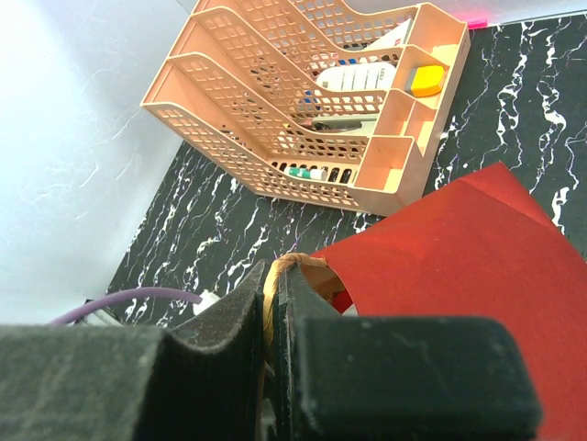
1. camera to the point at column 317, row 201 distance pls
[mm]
606
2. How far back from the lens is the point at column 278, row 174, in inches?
21.7
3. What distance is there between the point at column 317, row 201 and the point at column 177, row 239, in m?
0.349
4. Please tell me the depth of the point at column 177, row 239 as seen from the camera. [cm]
78.2
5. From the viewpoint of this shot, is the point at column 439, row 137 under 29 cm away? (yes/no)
no
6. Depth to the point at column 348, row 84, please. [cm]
61.8
